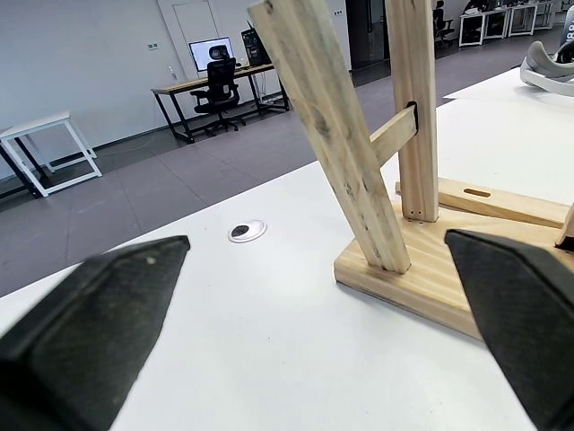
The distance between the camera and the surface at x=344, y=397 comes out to one hundred ninety-seven millimetres.
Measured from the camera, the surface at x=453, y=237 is ninety-two millimetres away.
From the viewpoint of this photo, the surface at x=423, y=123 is two hundred thirty-six millimetres away.
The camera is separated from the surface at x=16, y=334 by forty-six millimetres.
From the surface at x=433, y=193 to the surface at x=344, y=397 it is two hundred three millimetres.
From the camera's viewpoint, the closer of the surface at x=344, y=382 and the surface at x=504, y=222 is the surface at x=344, y=382.
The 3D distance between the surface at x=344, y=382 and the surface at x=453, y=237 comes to one hundred sixty millimetres.
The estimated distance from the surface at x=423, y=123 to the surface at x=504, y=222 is one hundred forty millimetres.
